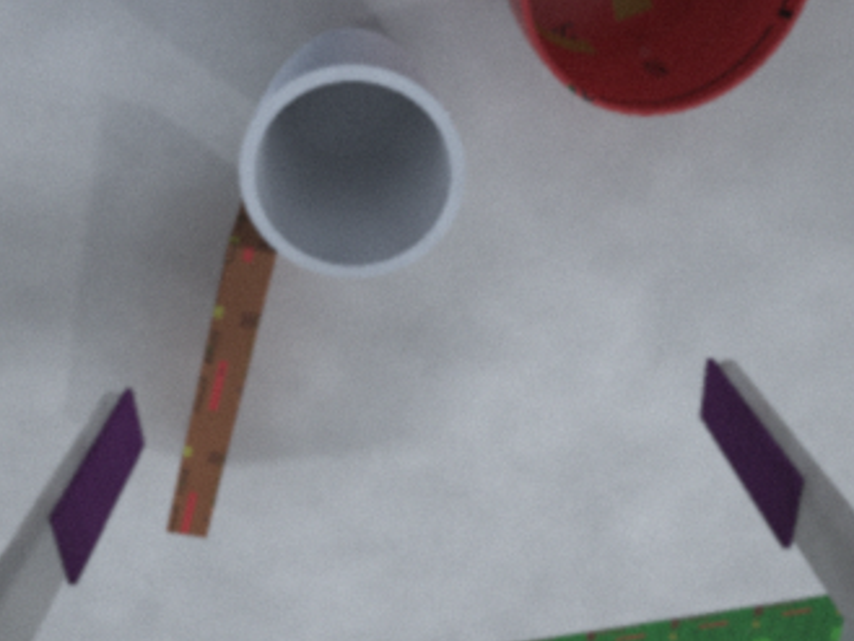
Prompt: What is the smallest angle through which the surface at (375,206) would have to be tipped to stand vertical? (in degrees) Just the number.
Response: 3

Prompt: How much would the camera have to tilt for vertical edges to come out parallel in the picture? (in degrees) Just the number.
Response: 58

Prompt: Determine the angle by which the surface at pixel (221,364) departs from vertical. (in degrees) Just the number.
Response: 90

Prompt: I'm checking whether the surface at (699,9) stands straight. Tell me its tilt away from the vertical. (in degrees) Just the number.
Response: 8

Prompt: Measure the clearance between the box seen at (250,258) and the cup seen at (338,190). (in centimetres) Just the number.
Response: 1.9

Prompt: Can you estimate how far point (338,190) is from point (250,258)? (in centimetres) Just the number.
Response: 3.3

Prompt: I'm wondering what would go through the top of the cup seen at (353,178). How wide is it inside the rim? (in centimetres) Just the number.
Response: 4.6

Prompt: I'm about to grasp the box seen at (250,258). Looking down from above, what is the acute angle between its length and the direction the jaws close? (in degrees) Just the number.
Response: 70

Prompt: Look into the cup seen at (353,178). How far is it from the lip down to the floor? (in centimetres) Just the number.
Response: 7.0

